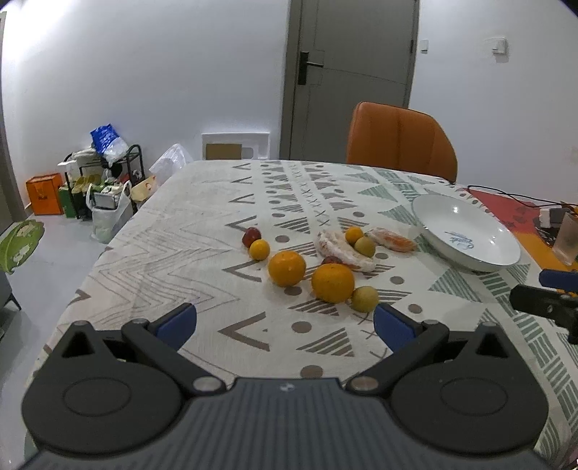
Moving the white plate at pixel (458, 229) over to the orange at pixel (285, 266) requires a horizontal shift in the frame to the left.
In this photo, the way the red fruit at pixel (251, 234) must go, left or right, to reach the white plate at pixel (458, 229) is right.
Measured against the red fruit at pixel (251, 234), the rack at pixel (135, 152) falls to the left in the image.
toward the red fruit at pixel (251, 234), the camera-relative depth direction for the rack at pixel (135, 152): closer
